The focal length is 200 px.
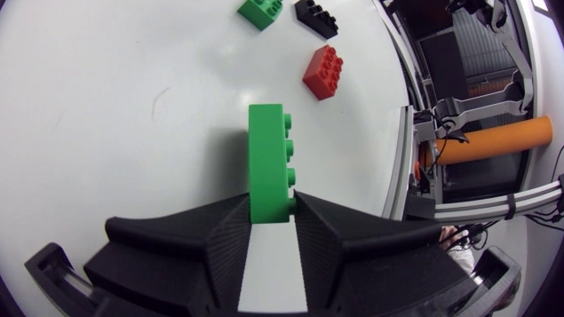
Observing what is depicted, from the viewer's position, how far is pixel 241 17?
0.144 m

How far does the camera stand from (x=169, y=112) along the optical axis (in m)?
0.103

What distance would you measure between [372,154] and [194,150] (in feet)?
0.882

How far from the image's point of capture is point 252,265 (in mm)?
133

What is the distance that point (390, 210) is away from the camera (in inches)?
12.02

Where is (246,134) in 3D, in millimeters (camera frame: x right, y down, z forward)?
(-25, -17, 141)

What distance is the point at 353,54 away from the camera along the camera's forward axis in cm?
30.3

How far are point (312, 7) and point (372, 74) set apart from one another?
23.2 centimetres

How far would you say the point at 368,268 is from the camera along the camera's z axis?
0.134 feet

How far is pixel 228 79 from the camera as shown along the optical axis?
5.23 inches

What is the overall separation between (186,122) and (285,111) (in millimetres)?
86

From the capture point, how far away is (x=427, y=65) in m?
1.274

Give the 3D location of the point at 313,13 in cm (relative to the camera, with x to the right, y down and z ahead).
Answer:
(4.1, -17.2, 19.5)

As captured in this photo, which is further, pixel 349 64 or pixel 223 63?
pixel 349 64

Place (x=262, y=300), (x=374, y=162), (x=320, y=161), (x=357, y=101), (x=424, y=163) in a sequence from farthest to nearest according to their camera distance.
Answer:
(x=424, y=163) > (x=374, y=162) > (x=357, y=101) > (x=320, y=161) > (x=262, y=300)

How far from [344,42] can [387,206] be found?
29.1cm

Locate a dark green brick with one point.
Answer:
(269, 158)

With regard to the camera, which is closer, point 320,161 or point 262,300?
point 262,300
